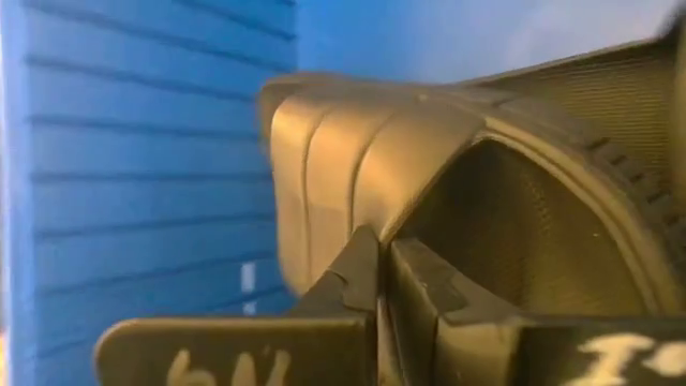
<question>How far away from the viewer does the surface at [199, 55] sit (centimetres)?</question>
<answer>24.0 cm</answer>
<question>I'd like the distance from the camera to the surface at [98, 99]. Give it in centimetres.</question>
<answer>19.9 cm</answer>
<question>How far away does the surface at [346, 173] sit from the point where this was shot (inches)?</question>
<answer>4.9 in</answer>
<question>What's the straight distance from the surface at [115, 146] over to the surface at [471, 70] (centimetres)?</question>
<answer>21.8 cm</answer>
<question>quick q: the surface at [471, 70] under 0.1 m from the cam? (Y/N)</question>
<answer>N</answer>
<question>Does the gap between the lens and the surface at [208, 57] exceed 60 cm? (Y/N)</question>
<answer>N</answer>
